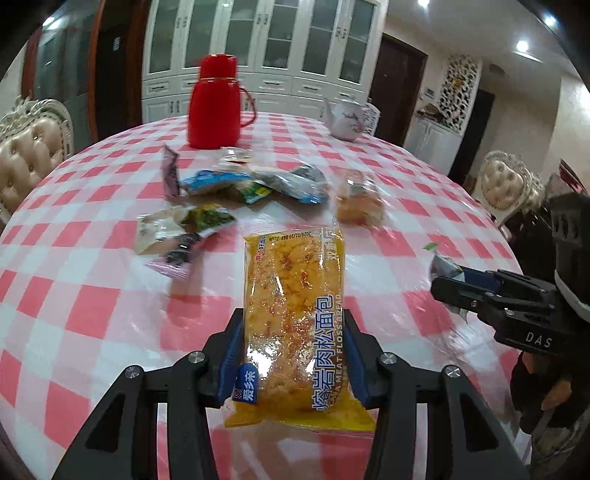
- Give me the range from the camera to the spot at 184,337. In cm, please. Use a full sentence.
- Looking through the camera, the spot at 184,337 is about 15.1cm away.
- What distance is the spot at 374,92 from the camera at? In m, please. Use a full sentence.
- The z-distance from the camera to the spot at 374,92 is 2.538m.
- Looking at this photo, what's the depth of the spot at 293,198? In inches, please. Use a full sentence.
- In this image, the depth of the spot at 293,198 is roughly 12.7in.
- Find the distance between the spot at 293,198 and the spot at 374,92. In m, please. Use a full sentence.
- In the real scene, the spot at 293,198 and the spot at 374,92 are separated by 3.376m, point to point.
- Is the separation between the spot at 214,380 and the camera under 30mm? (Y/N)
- N
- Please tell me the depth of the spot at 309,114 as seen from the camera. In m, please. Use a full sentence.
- Along the camera's viewing axis, the spot at 309,114 is 1.997m out.
